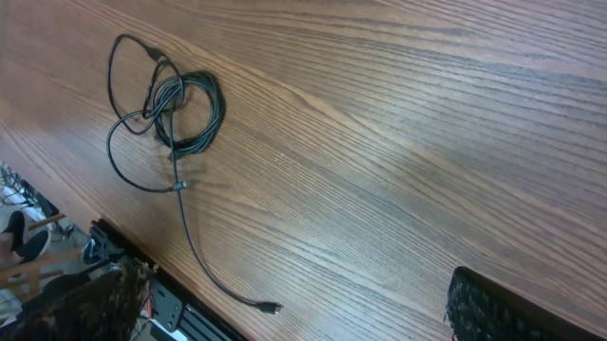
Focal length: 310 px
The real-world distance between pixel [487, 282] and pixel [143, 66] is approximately 54.2 centimeters.
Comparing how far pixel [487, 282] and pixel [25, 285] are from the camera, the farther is pixel [25, 285].
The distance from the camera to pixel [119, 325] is 7.9 centimeters.
